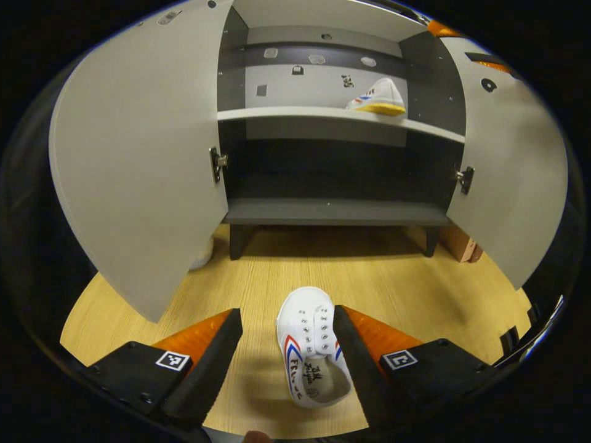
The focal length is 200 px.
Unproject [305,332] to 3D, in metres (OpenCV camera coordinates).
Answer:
(0.014, 0.163, 0.218)

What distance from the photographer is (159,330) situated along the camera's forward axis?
0.219 meters

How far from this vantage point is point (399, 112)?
0.265m

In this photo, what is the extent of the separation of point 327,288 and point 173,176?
309 millimetres

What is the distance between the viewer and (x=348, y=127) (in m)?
0.538

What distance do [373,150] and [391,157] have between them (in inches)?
2.87

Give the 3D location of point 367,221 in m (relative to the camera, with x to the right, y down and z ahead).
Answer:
(0.121, -0.001, 0.318)

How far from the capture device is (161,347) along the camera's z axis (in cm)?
7.0

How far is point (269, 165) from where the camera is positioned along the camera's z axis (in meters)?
0.609

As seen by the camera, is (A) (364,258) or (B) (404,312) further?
(A) (364,258)

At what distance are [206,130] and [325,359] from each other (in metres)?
0.404

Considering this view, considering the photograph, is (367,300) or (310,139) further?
(310,139)

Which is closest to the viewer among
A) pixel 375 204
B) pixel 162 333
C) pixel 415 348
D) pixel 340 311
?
pixel 415 348

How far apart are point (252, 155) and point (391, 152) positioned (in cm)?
46.4

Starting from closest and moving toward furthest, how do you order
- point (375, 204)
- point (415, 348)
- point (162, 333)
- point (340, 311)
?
point (415, 348) → point (340, 311) → point (162, 333) → point (375, 204)

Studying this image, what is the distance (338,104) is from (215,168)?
0.420 m

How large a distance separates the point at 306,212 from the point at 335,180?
20.5 cm

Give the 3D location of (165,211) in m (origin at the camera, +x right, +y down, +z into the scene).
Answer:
(-0.139, -0.013, 0.179)

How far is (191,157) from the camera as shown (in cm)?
21.8

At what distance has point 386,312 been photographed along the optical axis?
275 millimetres

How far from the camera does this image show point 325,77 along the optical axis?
1.344 ft

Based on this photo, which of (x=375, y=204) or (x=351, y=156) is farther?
(x=351, y=156)

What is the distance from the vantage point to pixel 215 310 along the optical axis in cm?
27.5
